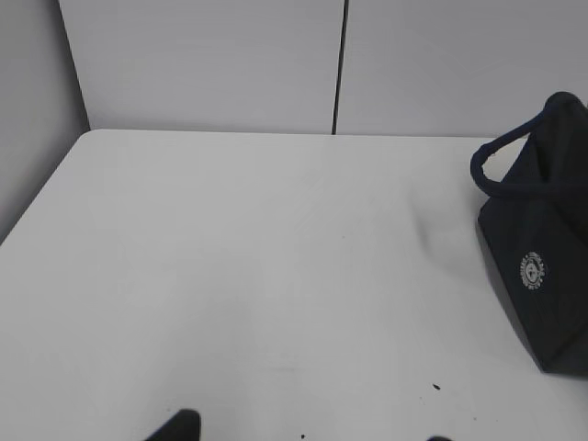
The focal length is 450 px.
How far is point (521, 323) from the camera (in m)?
0.416
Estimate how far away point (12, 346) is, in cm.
41.5
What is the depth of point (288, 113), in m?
0.703
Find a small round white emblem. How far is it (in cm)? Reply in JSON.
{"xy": [533, 272], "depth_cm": 39.7}
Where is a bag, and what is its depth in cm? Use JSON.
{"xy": [542, 249], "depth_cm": 38.4}
